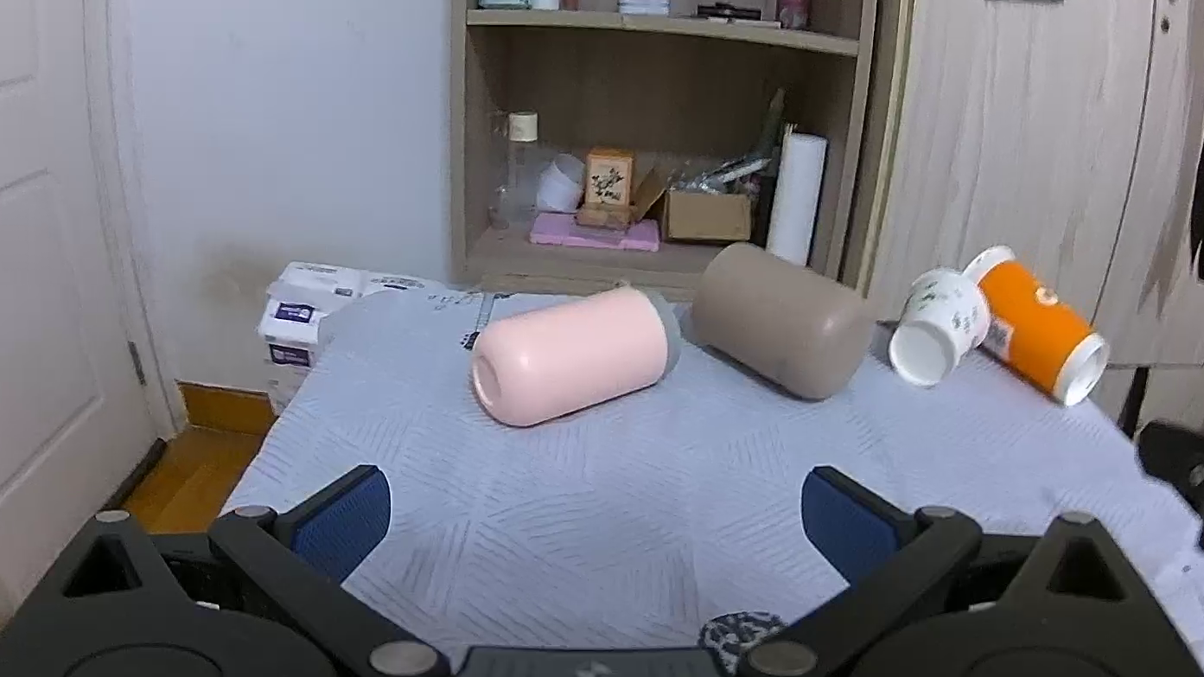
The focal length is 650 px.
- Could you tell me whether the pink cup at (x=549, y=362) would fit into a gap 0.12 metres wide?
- yes
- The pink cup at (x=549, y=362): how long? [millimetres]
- 124 millimetres
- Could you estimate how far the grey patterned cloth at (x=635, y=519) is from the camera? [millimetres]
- 299 millimetres
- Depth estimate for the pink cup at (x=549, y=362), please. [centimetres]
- 34 centimetres
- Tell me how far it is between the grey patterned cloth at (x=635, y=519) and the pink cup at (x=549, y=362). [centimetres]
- 10 centimetres
